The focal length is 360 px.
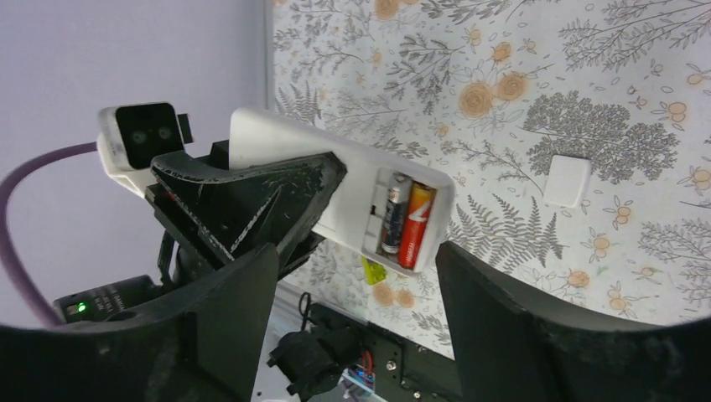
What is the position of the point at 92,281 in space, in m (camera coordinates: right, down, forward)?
(-0.425, 0.123, 0.572)

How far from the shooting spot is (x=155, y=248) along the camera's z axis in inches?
25.09

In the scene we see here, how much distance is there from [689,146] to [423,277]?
30.9cm

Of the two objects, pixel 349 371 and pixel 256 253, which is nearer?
pixel 256 253

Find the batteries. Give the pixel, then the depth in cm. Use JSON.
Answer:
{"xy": [408, 224], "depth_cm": 17.2}

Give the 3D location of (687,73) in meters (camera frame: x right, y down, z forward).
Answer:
(0.271, -0.109, 0.295)

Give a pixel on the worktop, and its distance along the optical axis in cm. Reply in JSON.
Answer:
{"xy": [638, 50], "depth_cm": 31.3}

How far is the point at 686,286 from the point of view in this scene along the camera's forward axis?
0.316 m

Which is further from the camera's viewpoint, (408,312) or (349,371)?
(349,371)

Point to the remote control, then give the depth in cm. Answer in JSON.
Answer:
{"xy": [277, 138], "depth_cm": 19.2}

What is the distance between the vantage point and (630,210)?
1.093ft

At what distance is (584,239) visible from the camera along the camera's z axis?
0.362 metres

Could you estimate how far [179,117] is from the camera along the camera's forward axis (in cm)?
26.6

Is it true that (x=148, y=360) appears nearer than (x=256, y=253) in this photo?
Yes

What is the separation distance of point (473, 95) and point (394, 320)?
0.333 meters

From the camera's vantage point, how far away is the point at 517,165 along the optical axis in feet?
1.291

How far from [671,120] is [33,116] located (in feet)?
2.400

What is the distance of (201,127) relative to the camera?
2.176ft

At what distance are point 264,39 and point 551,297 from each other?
685 millimetres

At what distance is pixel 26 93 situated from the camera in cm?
47.7
